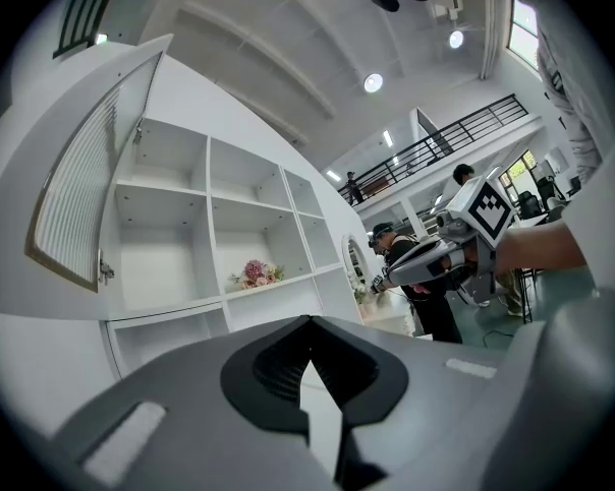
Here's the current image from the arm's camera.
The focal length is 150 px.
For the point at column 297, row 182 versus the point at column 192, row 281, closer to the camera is the point at column 192, row 281.
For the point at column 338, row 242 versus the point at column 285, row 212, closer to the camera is the point at column 285, row 212.
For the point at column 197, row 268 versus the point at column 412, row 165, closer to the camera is the point at column 197, row 268.
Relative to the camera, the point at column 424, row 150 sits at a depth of 3342 mm.
